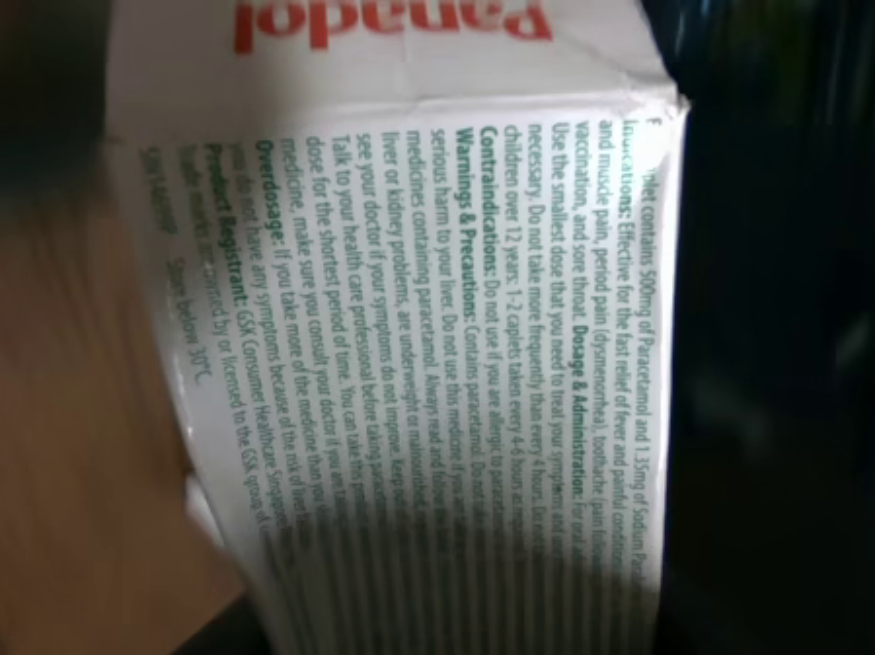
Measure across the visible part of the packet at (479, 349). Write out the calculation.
True size ≈ 5.0 cm
Edges: (162, 349), (669, 349)
Size in the image = 669 − 162 = 507 px
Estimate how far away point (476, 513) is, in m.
0.068
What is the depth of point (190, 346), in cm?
6.1
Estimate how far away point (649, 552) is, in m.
0.070
